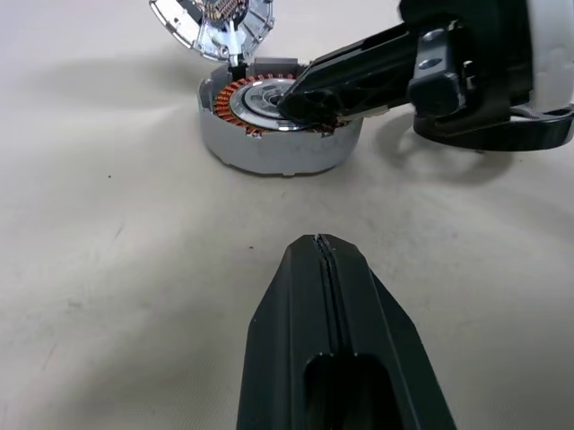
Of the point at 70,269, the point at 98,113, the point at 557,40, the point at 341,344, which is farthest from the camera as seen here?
the point at 98,113

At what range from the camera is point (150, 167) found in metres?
0.18

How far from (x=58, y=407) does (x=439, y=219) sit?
0.546 feet

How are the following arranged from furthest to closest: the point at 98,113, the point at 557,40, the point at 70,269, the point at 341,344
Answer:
the point at 98,113, the point at 70,269, the point at 557,40, the point at 341,344

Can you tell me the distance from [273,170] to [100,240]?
8.5 centimetres

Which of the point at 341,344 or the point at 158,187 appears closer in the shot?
the point at 341,344

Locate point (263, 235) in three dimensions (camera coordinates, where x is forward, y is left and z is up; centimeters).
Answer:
(15.7, 1.0, -0.8)

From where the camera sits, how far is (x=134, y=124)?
213mm

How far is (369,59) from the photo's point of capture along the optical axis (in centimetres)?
15.2

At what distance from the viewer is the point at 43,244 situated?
5.70 inches

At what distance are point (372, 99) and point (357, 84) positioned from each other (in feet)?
0.03

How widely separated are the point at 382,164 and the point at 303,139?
5.8 cm

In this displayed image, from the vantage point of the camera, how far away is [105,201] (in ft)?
0.54

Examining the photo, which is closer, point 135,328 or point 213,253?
point 135,328

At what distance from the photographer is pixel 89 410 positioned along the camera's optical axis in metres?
0.10

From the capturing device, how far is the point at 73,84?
0.24m

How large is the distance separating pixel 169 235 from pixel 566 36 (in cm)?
16.0

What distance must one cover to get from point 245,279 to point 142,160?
96 millimetres

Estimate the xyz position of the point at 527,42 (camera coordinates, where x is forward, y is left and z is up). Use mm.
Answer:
(116, -80, 58)

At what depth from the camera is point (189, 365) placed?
114 mm

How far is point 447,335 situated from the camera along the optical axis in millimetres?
128

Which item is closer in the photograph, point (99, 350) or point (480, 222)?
point (99, 350)

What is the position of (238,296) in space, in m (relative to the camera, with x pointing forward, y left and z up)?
(0.134, 0.018, -0.030)
